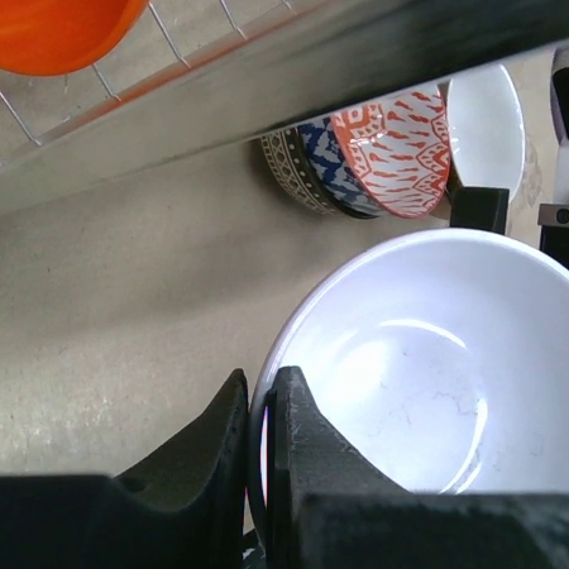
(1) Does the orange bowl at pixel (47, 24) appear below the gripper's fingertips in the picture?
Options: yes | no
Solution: no
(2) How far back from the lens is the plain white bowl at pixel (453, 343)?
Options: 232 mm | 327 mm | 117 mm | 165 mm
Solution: 165 mm
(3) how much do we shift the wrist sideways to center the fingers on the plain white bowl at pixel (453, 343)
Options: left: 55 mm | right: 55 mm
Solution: right: 55 mm
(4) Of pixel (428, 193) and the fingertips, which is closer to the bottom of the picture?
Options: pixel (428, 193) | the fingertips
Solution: the fingertips
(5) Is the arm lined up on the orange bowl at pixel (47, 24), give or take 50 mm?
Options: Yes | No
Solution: No
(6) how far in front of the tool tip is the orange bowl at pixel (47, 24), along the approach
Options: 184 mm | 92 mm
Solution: 92 mm
